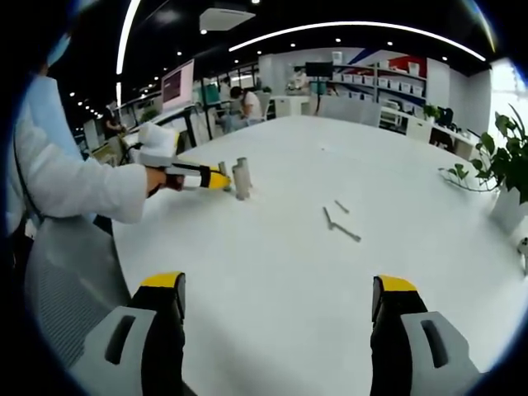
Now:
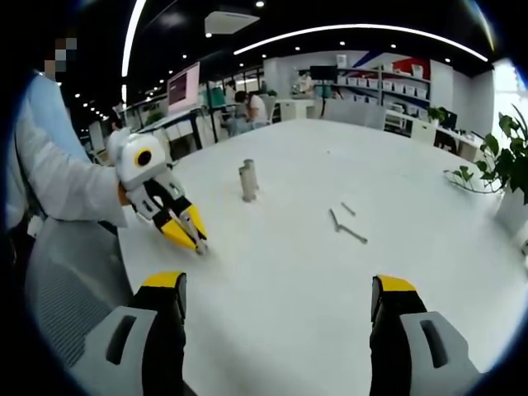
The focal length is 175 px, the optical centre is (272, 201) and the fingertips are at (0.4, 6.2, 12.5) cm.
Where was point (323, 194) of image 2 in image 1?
[317, 192]
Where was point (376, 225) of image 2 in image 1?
[370, 223]
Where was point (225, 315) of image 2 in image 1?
[221, 314]
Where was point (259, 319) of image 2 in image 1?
[253, 318]
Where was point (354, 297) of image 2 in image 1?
[348, 296]
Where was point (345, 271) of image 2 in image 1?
[339, 270]
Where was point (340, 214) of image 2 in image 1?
[333, 212]
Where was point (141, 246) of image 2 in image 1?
[138, 246]
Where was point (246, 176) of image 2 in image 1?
[239, 175]
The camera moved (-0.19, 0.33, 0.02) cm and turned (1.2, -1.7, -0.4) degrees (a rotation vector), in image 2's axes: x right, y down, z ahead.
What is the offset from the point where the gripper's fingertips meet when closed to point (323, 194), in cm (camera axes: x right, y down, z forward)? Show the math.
Match in image 1: (317, 192)
Lens distortion: small
Without the rotation = (317, 192) rotated by (-1.2, 1.7, 0.4) degrees = (323, 196)
Shift in y = 196 - 194 = 2 px, too small to triangulate
Depth by eye ≈ 32.8 cm
Right of the camera ≈ 9.9 cm
Down from the camera ≈ -1.3 cm
From the fingertips = (right, down, depth) - fingertips = (9.9, -1.3, 32.8) - (0.4, 6.2, 12.5) = (9.5, -7.5, 20.3) cm
Is that point where the fingertips would close? no
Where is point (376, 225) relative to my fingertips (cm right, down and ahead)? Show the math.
Match in image 1: (370, 223)
Lens distortion: too large to triangulate
Depth by eye ≈ 24.4 cm
Right of the camera ≈ 16.7 cm
Down from the camera ≈ 3.9 cm
From the fingertips = (right, down, depth) - fingertips = (16.7, 3.9, 24.4) - (0.4, 6.2, 12.5) = (16.3, -2.3, 11.9) cm
Is that point where the fingertips would close? no
